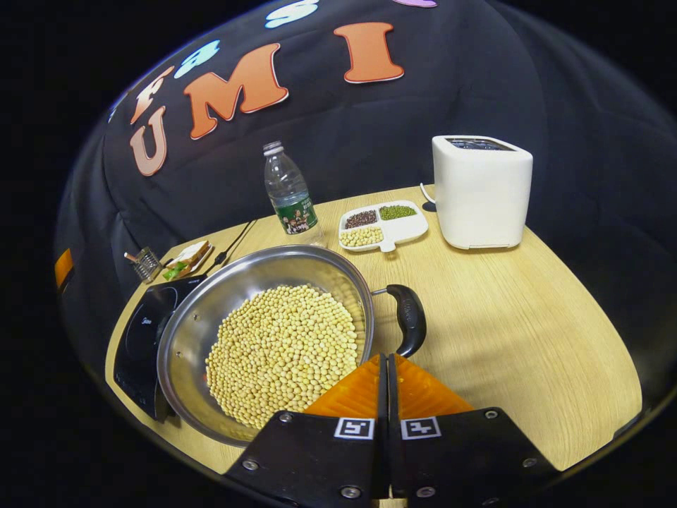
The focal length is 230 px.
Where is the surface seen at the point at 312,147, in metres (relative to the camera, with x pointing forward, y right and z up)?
(0.544, -0.084, 0.322)

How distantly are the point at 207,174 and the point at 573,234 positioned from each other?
1238 mm

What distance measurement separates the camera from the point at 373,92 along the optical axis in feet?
1.414

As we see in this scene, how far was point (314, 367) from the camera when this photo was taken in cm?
19.1

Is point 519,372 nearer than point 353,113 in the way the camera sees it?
Yes

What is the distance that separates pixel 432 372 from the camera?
0.163 m

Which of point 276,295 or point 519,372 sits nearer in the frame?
point 519,372

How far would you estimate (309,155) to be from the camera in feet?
1.839

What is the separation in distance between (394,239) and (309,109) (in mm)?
463

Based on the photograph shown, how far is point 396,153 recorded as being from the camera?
530mm

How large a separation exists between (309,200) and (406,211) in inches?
7.22

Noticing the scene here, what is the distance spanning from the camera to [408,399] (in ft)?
0.263

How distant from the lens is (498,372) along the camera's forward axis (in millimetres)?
135

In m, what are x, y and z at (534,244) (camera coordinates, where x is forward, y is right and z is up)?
(0.246, 0.292, 0.019)

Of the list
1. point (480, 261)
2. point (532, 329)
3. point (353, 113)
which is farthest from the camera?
point (353, 113)

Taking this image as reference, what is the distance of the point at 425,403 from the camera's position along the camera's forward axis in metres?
0.074

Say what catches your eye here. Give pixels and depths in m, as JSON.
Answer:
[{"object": "pale wood-grain table", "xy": [532, 339], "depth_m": 0.145}, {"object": "boxy white toaster", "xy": [482, 190], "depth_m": 0.219}]

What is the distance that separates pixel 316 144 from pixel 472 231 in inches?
18.71
